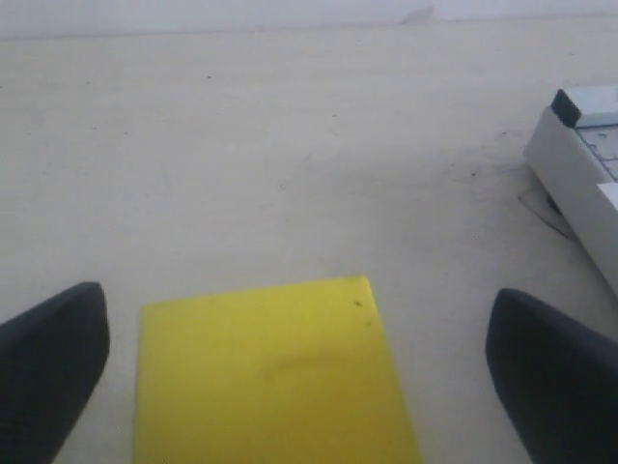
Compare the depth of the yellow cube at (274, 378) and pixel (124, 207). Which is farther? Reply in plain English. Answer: Of the yellow cube at (274, 378) and pixel (124, 207), the more remote from the camera is pixel (124, 207).
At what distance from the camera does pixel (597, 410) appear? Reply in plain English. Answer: The distance between the lens and pixel (597, 410) is 8.3cm.
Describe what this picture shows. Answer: A yellow block-like object sits on a pale, flat surface between two dark gripper fingers, with part of a light grey and white object at the right edge.
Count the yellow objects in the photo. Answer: One yellow object.
